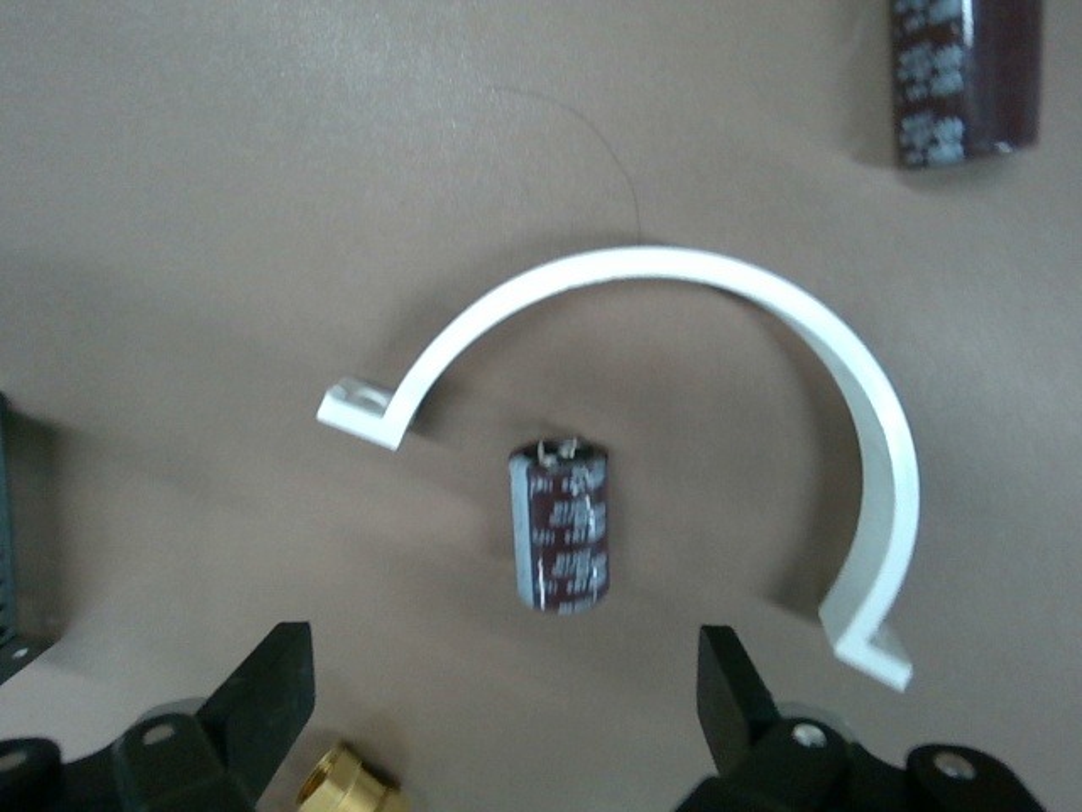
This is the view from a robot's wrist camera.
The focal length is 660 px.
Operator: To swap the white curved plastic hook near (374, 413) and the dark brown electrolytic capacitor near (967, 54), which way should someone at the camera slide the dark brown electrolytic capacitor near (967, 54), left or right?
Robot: left
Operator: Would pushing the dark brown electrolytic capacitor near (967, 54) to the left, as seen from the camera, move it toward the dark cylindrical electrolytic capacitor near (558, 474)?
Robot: yes
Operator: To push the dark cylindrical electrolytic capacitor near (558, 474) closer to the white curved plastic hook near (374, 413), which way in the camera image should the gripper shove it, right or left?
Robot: left
